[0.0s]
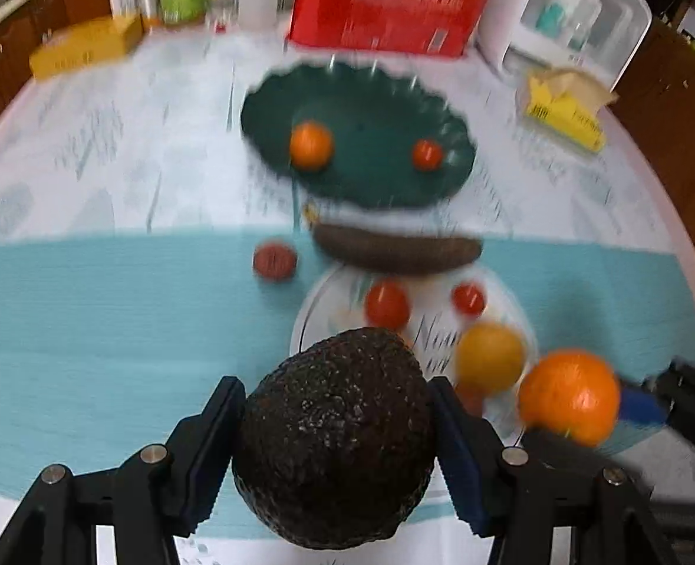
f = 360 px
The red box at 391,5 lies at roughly 381 mm from the camera.
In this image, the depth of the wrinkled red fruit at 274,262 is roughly 246 mm.
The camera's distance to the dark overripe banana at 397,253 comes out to 261 mm.
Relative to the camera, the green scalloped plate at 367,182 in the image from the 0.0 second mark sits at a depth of 322 mm.
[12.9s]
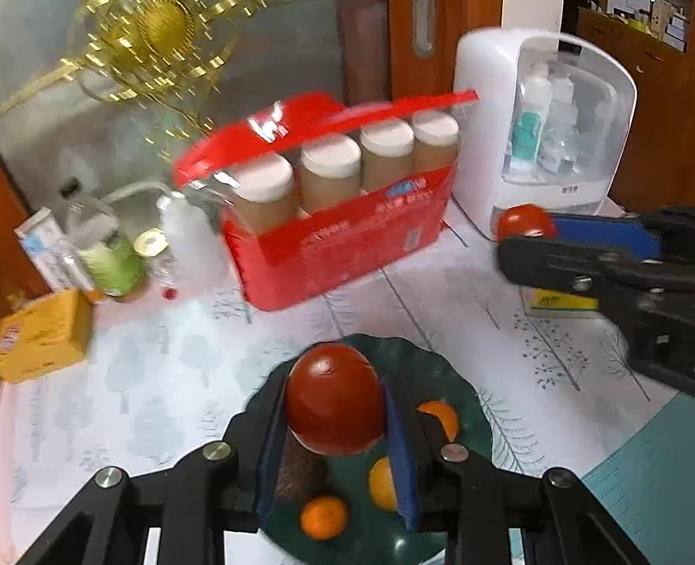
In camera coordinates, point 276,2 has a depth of 360 mm.
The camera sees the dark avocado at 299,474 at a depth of 260 mm.
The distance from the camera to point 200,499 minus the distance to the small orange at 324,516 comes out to -191 mm.
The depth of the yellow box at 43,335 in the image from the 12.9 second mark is 365 mm.
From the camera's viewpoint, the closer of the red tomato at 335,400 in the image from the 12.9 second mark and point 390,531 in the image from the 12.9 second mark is the red tomato at 335,400 in the image from the 12.9 second mark.
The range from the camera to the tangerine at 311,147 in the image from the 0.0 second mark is 292 mm.
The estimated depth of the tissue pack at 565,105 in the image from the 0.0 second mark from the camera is 400 mm.
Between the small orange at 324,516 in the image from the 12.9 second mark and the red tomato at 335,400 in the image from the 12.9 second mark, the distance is 216 mm.
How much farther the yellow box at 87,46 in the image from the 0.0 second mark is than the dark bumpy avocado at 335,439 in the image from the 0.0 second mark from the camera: 269 mm.
